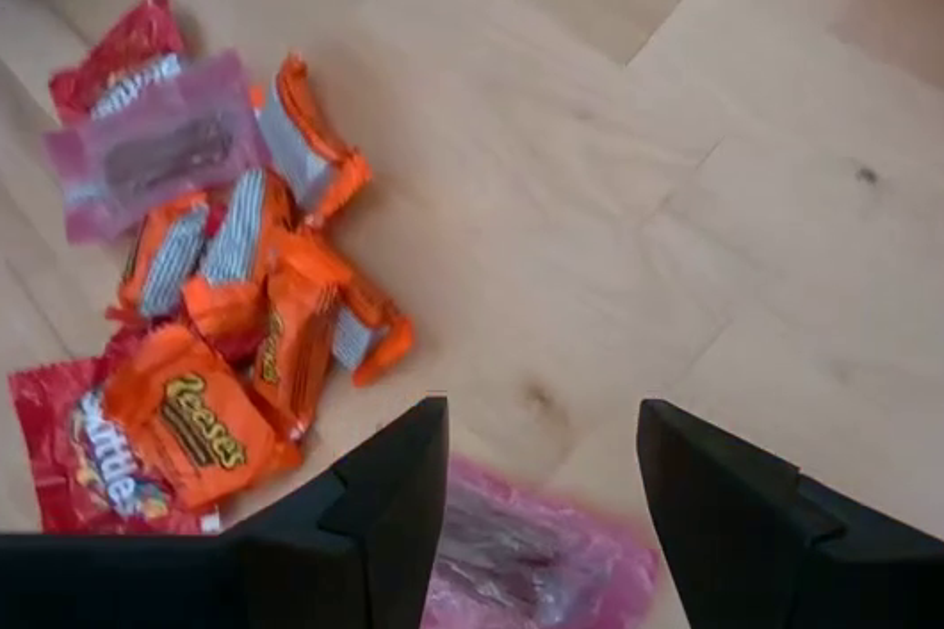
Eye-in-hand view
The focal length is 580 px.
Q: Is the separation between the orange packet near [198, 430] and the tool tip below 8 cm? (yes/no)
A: no
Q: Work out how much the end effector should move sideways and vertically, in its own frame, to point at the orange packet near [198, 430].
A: left by 13.2 cm; down by 7.0 cm
